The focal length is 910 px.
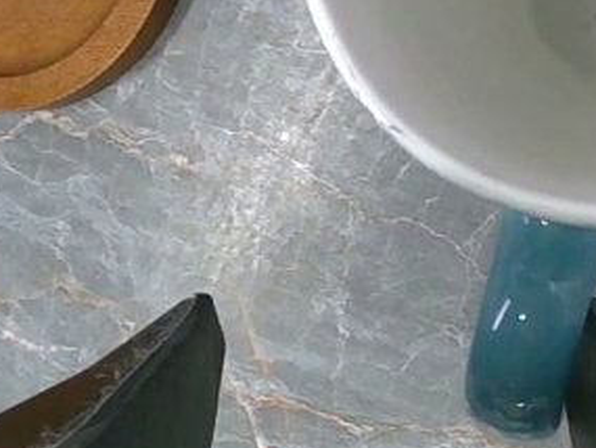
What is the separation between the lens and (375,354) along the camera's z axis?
23.4cm

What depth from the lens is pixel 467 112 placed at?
0.115 metres

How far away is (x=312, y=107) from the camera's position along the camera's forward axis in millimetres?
231

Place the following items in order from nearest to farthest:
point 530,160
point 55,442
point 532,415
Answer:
point 55,442 → point 530,160 → point 532,415

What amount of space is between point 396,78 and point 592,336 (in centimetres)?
4.6

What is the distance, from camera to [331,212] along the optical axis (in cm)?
23.3

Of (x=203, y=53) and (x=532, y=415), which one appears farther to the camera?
(x=203, y=53)

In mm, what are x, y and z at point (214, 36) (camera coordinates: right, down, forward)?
(-21, -49, 239)

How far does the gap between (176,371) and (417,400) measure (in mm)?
123

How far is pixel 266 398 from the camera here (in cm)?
24.7

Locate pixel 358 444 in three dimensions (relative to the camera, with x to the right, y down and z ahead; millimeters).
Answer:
(17, 58, 239)

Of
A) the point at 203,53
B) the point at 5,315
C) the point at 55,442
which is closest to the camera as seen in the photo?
the point at 55,442

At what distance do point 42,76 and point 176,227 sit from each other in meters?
0.053

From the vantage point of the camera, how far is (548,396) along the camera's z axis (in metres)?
0.130

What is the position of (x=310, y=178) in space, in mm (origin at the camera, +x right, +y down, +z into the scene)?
(4, -12, 234)

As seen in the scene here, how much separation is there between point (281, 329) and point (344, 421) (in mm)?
29

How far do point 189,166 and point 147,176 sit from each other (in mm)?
13

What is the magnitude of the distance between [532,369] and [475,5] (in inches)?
2.34

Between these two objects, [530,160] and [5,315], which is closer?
[530,160]

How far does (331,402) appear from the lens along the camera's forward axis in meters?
0.240

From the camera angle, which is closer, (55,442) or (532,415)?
(55,442)

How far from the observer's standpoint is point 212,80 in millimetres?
241

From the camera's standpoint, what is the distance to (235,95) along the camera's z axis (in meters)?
0.239
